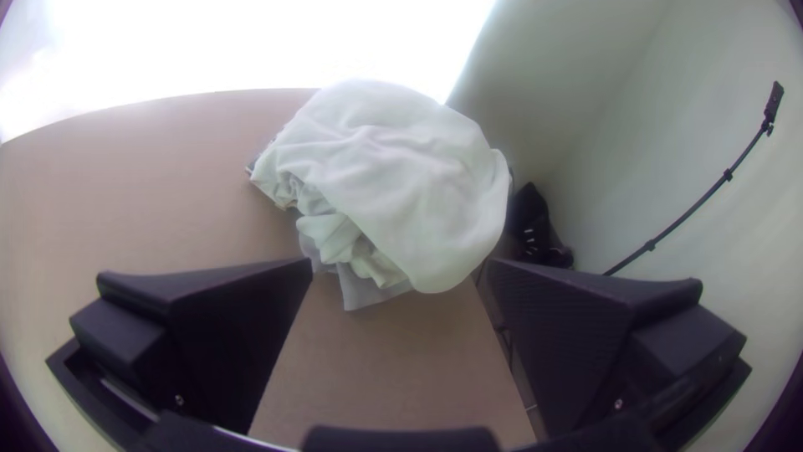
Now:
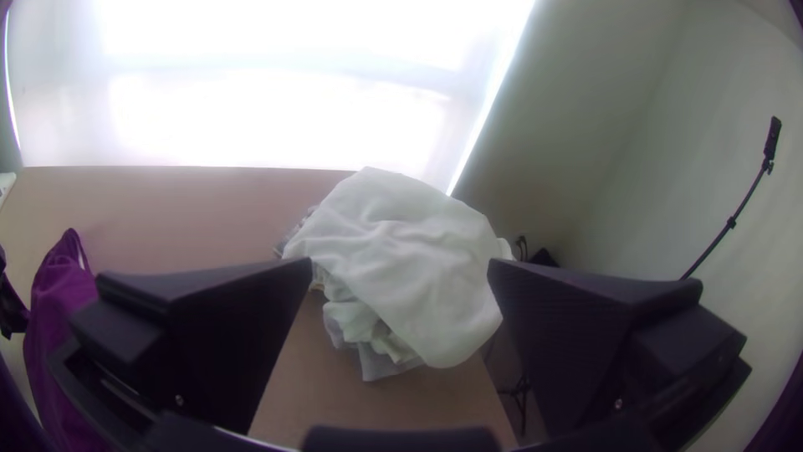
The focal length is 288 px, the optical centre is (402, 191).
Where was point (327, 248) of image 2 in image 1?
[300, 154]
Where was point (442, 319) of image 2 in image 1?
[432, 232]
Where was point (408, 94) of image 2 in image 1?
[392, 12]
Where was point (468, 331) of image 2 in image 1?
[462, 248]
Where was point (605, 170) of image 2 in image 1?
[595, 108]
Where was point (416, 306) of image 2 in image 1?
[402, 217]
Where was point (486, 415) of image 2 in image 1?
[480, 350]
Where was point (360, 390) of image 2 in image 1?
[342, 321]
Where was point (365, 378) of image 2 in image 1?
[347, 308]
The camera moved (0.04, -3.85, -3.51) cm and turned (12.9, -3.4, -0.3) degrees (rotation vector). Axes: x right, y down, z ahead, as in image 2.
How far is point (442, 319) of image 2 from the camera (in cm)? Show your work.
In image 1: (432, 232)
Lens distortion: too large to triangulate
Depth ≈ 27.8 cm
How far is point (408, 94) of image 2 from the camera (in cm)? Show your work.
In image 1: (392, 12)
Lens distortion: too large to triangulate
Depth ≈ 75.5 cm
